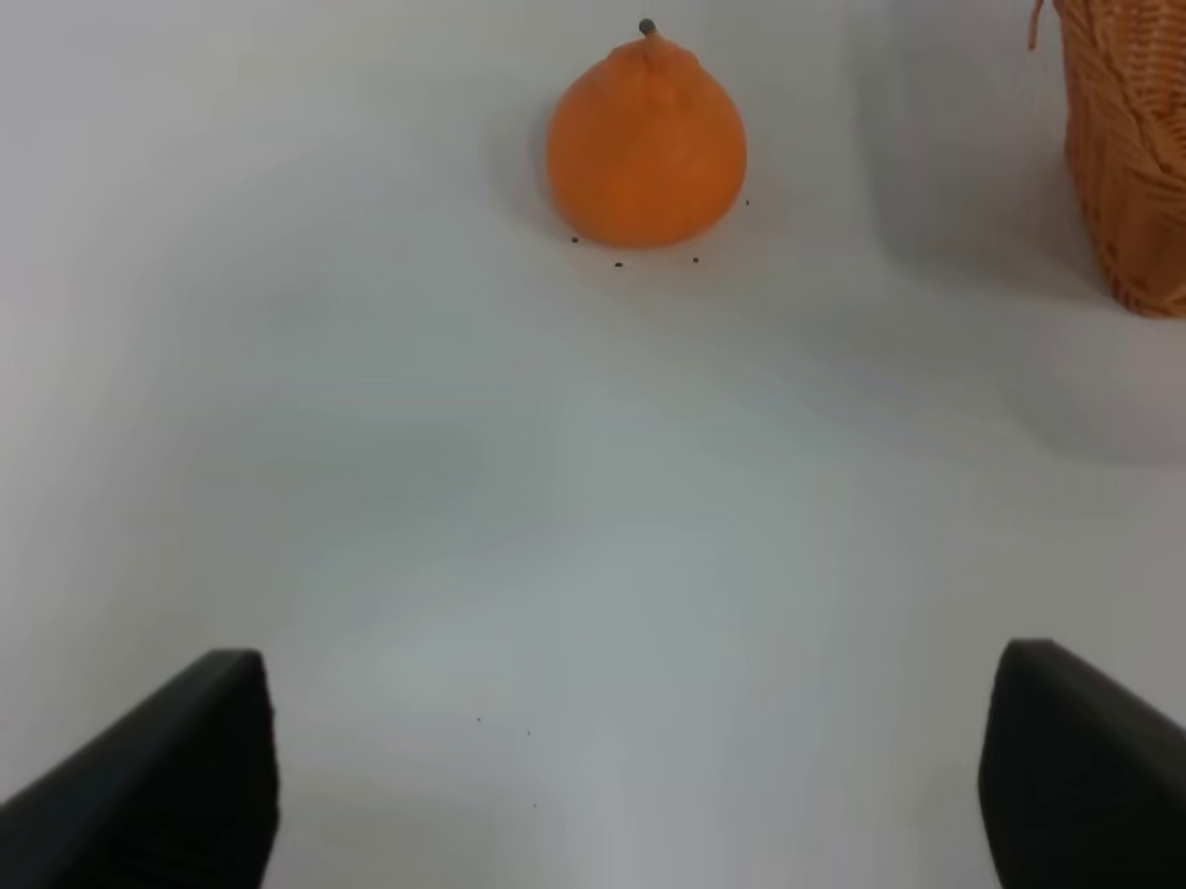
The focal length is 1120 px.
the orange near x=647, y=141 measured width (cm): 8
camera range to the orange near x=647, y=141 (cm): 44
